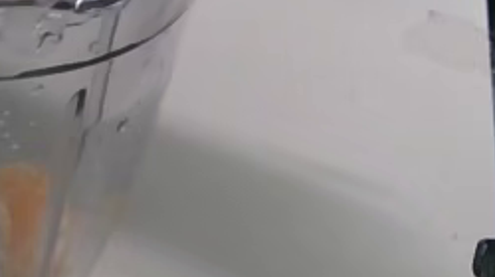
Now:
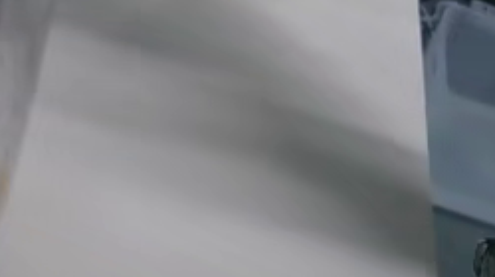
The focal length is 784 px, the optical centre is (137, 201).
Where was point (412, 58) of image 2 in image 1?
[484, 113]
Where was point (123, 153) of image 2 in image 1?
[205, 191]
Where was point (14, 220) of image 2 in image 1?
[103, 250]
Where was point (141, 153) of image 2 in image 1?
[221, 192]
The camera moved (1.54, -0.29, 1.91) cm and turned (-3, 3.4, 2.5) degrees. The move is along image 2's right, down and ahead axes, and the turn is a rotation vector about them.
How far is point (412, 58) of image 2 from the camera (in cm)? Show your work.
Match in image 1: (484, 113)
Lens distortion: small
With the camera's turn undone = (484, 113) rotated by (3, -3.4, -2.5) degrees = (427, 60)
Shift in x = 427 - 412 = 15 px
Pixels from centre = 427 - 137 = 290 px
Depth = (focal length · move right - pixels from centre · move ahead) / shift = (784 · 1.54 - 290 · 1.91) / 15 = (1207.36 - 553.9) / 15 = 653.46 / 15 = 43.6 cm
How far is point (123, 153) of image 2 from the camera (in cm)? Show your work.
Match in image 1: (205, 191)
Lens distortion: small
With the camera's turn undone = (205, 191) rotated by (3, -3.4, -2.5) degrees = (157, 148)
Shift in x = 157 - 123 = 34 px
Pixels from centre = 157 - 137 = 20 px
Depth = (focal length · move right - pixels from centre · move ahead) / shift = (784 · 1.54 - 20 · 1.91) / 34 = (1207.36 - 38.2) / 34 = 1169.16 / 34 = 34.4 cm
